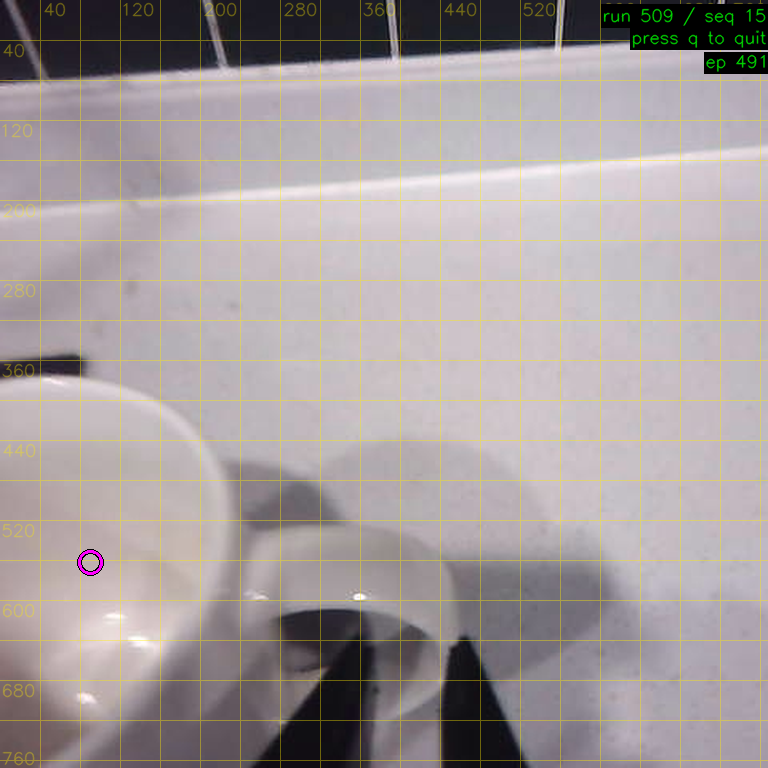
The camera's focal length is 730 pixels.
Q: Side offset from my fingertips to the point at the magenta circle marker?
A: 0.088 m left.
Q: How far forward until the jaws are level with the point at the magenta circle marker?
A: About 0.065 m.
